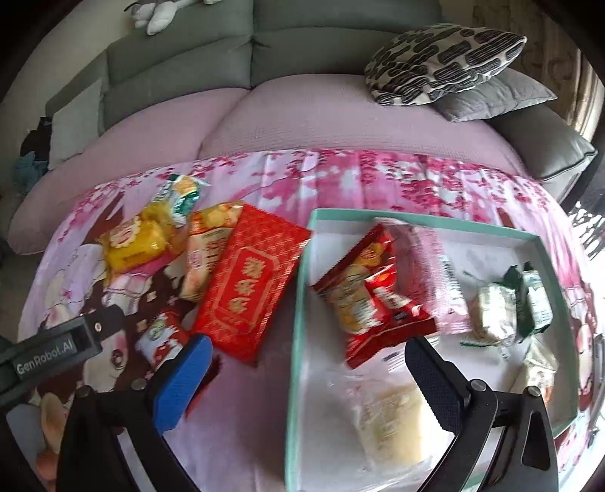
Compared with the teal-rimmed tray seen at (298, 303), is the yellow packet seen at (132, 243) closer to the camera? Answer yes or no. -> No
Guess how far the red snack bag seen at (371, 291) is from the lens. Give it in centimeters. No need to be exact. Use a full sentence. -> In camera coordinates, the red snack bag seen at (371, 291) has a depth of 13 cm.
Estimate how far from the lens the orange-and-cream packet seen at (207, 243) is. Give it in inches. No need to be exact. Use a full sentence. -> The orange-and-cream packet seen at (207, 243) sits 7 in from the camera.
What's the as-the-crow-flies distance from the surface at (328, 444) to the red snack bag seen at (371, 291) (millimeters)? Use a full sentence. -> The estimated distance from the red snack bag seen at (371, 291) to the surface at (328, 444) is 112 mm.
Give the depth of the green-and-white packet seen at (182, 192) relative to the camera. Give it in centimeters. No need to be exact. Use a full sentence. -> The distance from the camera to the green-and-white packet seen at (182, 192) is 24 cm.
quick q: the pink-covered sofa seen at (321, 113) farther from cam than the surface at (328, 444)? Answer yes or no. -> Yes
